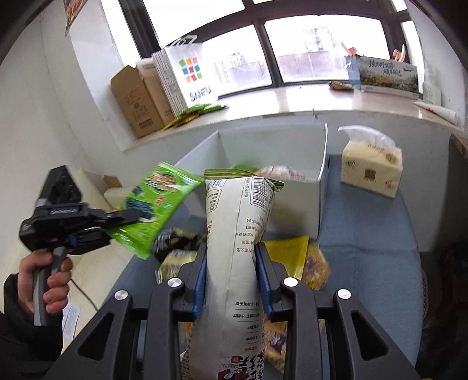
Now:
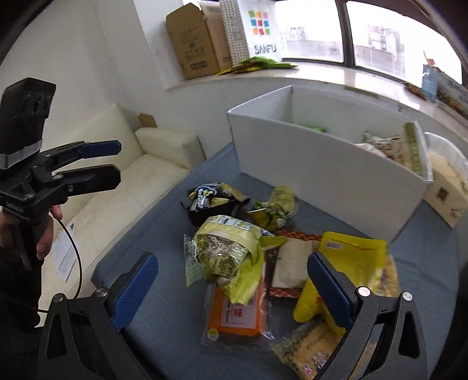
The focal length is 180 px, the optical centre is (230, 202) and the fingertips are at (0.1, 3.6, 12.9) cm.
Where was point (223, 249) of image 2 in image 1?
[176, 270]
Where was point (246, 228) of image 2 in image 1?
[190, 254]
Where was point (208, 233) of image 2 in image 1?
[166, 264]
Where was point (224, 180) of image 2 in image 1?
[178, 225]
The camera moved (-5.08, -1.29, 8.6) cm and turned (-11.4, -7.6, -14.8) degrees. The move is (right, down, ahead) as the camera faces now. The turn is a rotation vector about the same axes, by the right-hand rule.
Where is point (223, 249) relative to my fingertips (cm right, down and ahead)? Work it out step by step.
In image 1: (176, 270)
Lens distortion: too large to triangulate
Depth by eye ≈ 15.5 cm
Right of the camera = (x - centre x) · depth / focal length = (223 - 230) · 15.5 / 180 = -0.6 cm
Down from the camera = (y - centre y) · depth / focal length = (249 - 202) · 15.5 / 180 = 4.0 cm
From the fingertips = (right, down, depth) - fingertips = (-0.6, 4.0, 15.5) - (0.1, 3.6, 12.9) = (-0.7, 0.4, 2.6) cm
Would the fingertips close on that exact spot? no
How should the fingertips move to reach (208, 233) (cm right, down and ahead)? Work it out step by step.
In image 1: (166, 264)
Lens distortion: too large to triangulate
Depth by eye ≈ 17.2 cm
Right of the camera = (x - centre x) · depth / focal length = (208 - 230) · 17.2 / 180 = -2.1 cm
Down from the camera = (y - centre y) · depth / focal length = (233 - 202) · 17.2 / 180 = 3.0 cm
From the fingertips = (right, down, depth) - fingertips = (-2.1, 3.0, 17.2) - (0.1, 3.6, 12.9) = (-2.2, -0.6, 4.3) cm
Would the fingertips close on that exact spot? no
